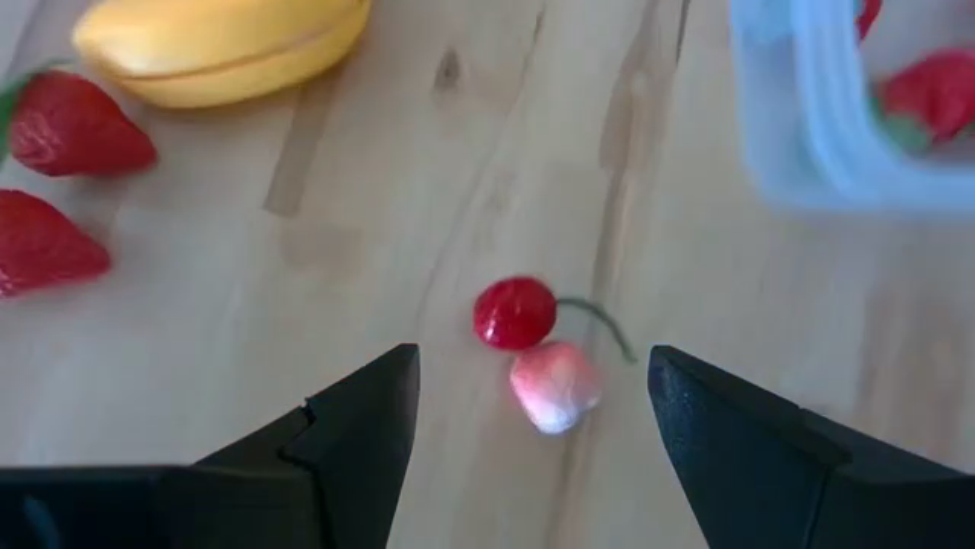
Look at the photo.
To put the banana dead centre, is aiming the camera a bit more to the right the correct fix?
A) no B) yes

A

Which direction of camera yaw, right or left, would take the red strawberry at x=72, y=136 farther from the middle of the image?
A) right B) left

A

